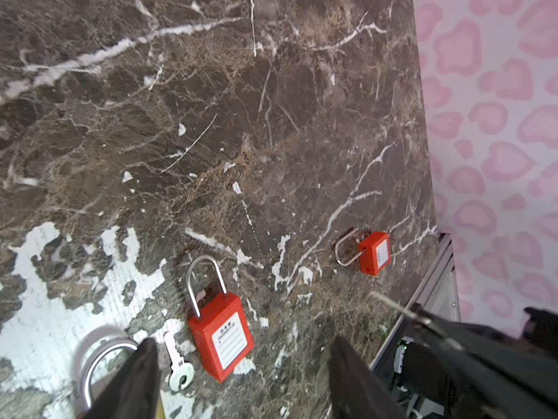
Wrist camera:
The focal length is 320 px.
the silver shackle @ (205, 257) fingertip range (m): 0.15
sideways and up-down TCP shift to the small silver key @ (183, 369) (m; count left and up as positive): [0.04, -0.14]
fingertips to the padlock @ (221, 332) (m): 0.15
